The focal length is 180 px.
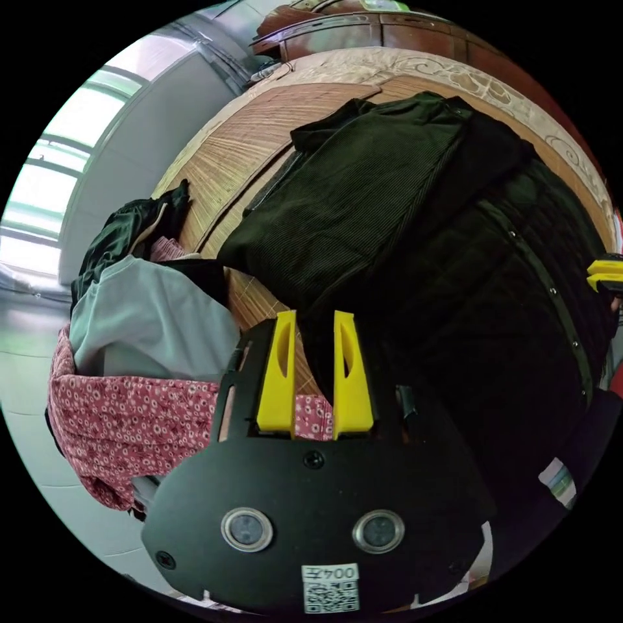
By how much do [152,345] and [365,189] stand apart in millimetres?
332

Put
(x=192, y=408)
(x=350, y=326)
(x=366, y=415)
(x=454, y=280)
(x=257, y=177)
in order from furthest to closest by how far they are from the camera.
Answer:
(x=257, y=177)
(x=192, y=408)
(x=454, y=280)
(x=350, y=326)
(x=366, y=415)

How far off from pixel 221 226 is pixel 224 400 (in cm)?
32.1

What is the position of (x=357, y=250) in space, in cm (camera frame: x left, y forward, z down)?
(-4.1, 16.6, -6.4)

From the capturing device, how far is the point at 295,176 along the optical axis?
20.8 centimetres

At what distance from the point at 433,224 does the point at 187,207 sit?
532mm

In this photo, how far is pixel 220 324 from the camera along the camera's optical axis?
22.2cm

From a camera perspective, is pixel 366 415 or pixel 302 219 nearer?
pixel 366 415

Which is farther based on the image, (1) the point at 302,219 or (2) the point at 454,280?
(1) the point at 302,219

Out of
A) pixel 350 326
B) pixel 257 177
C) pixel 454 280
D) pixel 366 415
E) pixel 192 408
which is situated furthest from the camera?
pixel 257 177

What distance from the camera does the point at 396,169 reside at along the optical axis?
157 millimetres

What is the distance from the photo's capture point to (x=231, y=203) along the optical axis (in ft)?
0.917

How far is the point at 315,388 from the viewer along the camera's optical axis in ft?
0.663

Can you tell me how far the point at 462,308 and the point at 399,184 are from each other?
0.478 ft

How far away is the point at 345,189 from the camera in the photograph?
0.581 ft

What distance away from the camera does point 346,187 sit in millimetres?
177

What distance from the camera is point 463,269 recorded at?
5.50 inches

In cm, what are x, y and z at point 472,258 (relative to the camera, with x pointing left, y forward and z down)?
(-15.6, 13.5, -5.8)

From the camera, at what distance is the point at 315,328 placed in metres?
0.183

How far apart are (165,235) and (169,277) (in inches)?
9.78

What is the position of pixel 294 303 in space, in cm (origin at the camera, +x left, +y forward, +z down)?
(2.1, 19.3, -1.5)

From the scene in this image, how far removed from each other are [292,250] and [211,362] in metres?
0.167

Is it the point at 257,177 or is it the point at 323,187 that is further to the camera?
the point at 257,177
